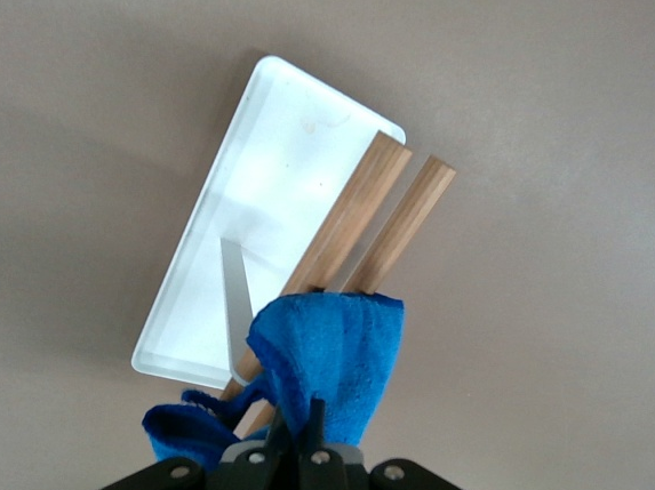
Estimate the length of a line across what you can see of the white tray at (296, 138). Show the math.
Real span ≈ 24.2 cm
Edge pixels: (173, 378), (336, 91)
Span in the image = sqrt((336 - 173)^2 + (378 - 91)^2) = 330 px
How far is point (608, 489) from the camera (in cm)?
66.9
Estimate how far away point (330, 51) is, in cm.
26.3
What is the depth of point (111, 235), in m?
0.284
